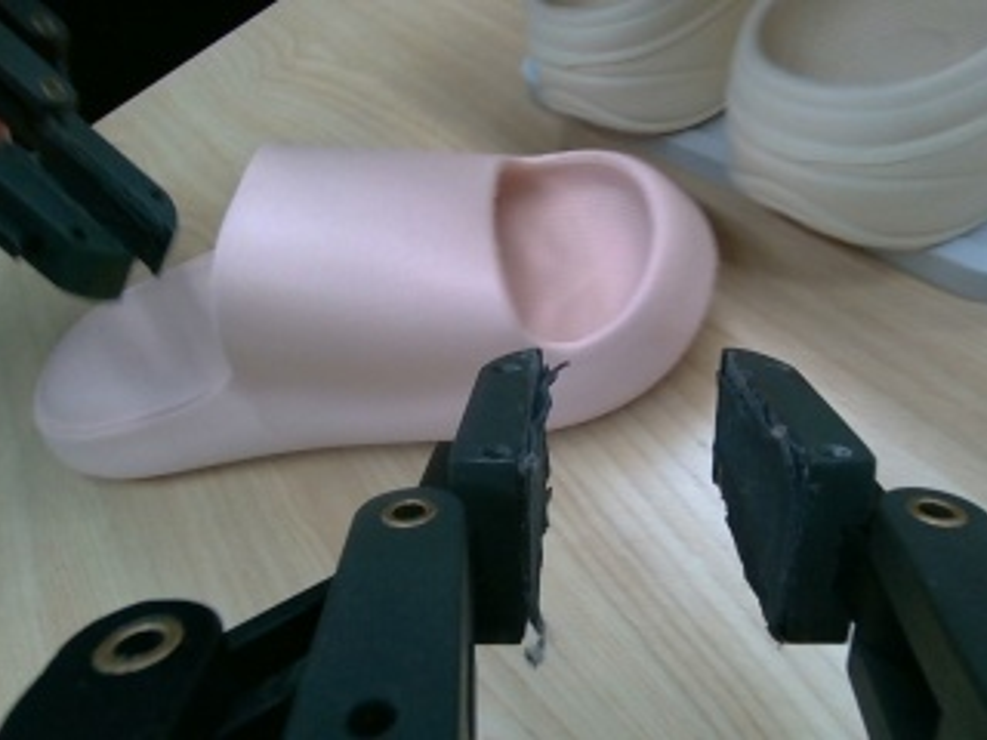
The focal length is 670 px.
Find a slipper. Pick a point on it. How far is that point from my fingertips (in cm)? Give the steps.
Where the fingertips would meet: pixel (631, 408), depth ≈ 11.2 cm
Slipper: pixel (399, 266), depth ≈ 18.2 cm
Forward = object depth − fingertip depth = 18.2 − 11.2 = 7.0 cm
Right of the fingertips ≈ -5.7 cm
Down from the fingertips ≈ -3.4 cm
Total distance = √(forward² + right² + down²) = √(7.0² + (-5.7)² + (-3.4)²) = 9.6 cm
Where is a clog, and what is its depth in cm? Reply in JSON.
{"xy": [627, 63], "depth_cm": 22.9}
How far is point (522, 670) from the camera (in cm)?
17.5
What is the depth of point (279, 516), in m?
0.22
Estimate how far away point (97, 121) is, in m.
0.47
